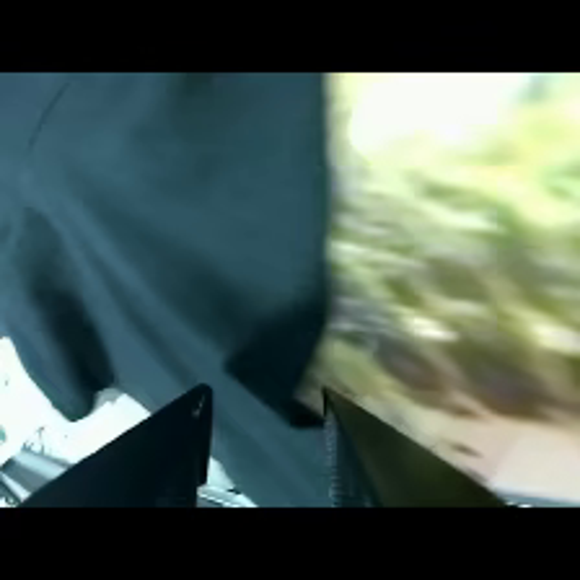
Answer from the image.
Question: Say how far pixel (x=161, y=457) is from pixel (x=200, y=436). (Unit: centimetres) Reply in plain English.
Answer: roughly 3.1 cm

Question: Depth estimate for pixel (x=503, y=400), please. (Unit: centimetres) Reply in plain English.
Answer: Roughly 13.4 cm.

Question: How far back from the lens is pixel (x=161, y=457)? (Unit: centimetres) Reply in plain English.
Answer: The depth is 11.6 cm.

